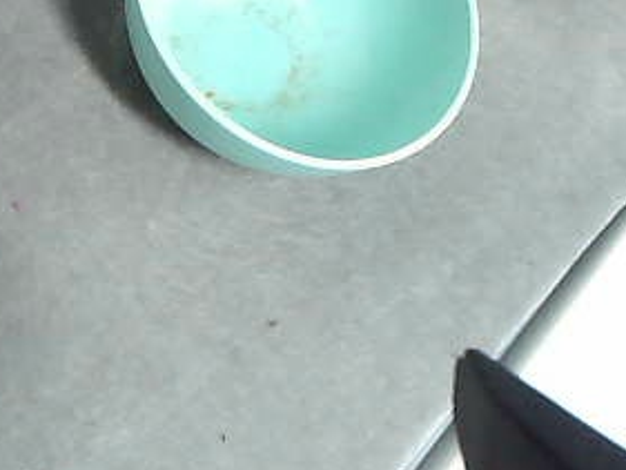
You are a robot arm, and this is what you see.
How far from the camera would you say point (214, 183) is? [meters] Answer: 0.342 meters.
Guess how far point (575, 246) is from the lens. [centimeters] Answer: 40.4 centimeters.
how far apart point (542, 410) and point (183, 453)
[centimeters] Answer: 22.0 centimeters.
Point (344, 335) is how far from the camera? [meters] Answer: 0.350 meters.
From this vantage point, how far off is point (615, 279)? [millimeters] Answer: 408 millimeters.
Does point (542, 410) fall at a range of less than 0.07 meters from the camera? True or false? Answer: False.
